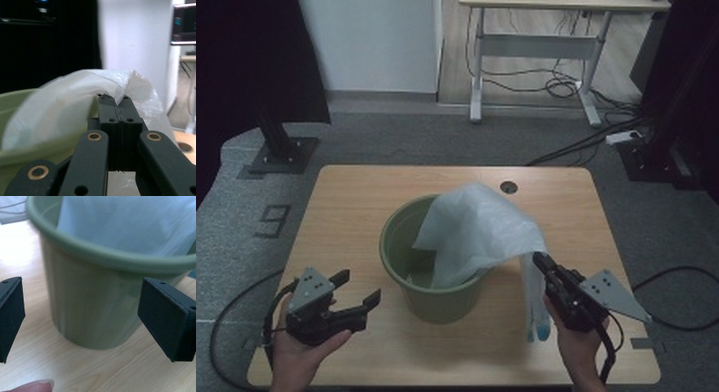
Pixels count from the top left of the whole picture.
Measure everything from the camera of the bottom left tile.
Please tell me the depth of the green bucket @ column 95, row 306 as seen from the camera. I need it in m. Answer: about 0.200 metres
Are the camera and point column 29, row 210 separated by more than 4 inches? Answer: yes
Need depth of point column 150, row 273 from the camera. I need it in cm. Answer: about 15.0 centimetres
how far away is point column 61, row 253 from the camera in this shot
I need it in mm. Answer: about 159 millimetres
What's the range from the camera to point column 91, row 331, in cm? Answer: about 24.3 centimetres
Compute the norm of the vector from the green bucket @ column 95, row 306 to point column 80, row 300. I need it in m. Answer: about 0.018 metres
